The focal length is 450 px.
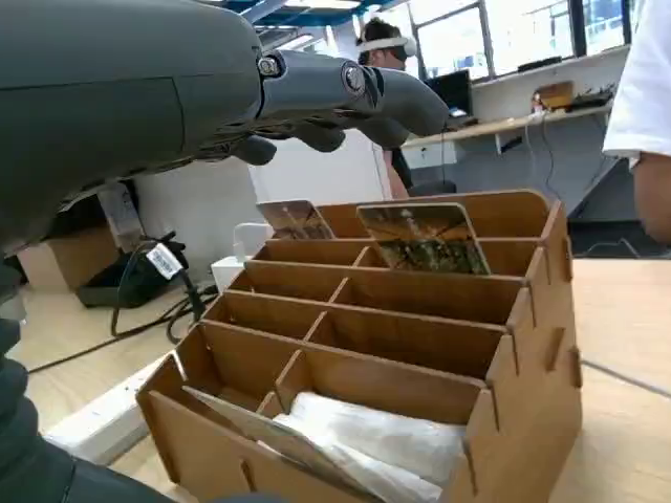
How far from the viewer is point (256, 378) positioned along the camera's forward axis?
0.831 ft

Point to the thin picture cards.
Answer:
(423,240)

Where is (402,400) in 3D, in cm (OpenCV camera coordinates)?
(2.8, 6.3, 19.0)

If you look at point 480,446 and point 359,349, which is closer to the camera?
point 480,446

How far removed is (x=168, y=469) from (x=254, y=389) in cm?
7.0

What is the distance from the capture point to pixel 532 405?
7.47 inches

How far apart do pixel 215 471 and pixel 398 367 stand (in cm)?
11.0

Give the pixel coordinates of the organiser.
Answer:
[507, 346]

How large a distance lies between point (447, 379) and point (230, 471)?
0.367ft

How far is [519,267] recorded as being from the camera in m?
0.202

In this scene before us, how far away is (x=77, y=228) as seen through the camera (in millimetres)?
760

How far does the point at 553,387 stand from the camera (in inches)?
8.16

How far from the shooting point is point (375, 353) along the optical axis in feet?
0.720

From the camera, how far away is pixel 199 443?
21.9 centimetres

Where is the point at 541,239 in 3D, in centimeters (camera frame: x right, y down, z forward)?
(8.8, -0.5, 19.3)

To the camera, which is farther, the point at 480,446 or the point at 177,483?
the point at 177,483

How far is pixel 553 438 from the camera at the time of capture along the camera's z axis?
210 mm

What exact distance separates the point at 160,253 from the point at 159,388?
0.493 ft
